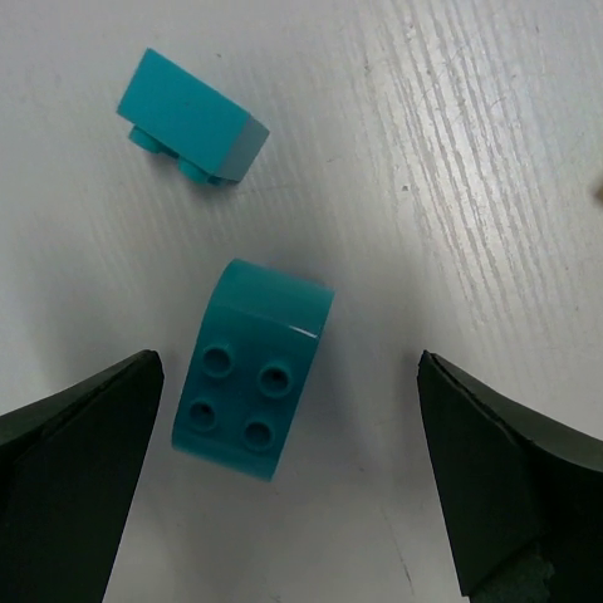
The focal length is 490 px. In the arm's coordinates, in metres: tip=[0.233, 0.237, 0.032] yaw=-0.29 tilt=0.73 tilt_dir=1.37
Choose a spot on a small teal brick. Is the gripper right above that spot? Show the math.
Small teal brick: at (265, 314)
Going straight down, the gripper lands at: (288, 363)
Gap right in the picture ~ -0.004 m
Gap up in the picture ~ 0.018 m
Picture right, in the arm's axes = (cos(yaw), sin(yaw)) = (cos(-0.29), sin(-0.29)) = (0.958, -0.286)
Picture up, in the arm's axes = (-sin(yaw), cos(yaw)) = (0.286, 0.958)
Move = gap right * picture right + gap up * picture up = -0.004 * (0.958, -0.286) + 0.018 * (0.286, 0.958) = (0.001, 0.018) m
Goal = tip + move = (0.233, 0.237) + (0.001, 0.018) = (0.234, 0.255) m
Distance to move = sqrt(0.001**2 + 0.018**2) = 0.018 m
Lined up (within 0.02 m)? 0.018 < 0.02, so yes
